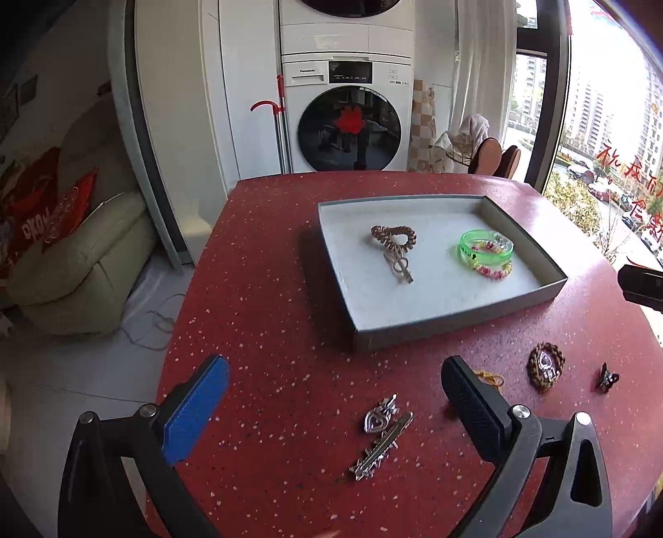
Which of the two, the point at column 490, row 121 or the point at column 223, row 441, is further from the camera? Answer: The point at column 490, row 121.
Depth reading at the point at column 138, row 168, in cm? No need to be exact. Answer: 72 cm.
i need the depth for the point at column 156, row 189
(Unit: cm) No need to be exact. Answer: 81 cm.
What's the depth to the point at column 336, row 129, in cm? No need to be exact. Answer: 103 cm.
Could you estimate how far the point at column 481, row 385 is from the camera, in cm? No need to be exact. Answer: 8 cm.
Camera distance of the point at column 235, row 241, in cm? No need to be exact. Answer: 35 cm.
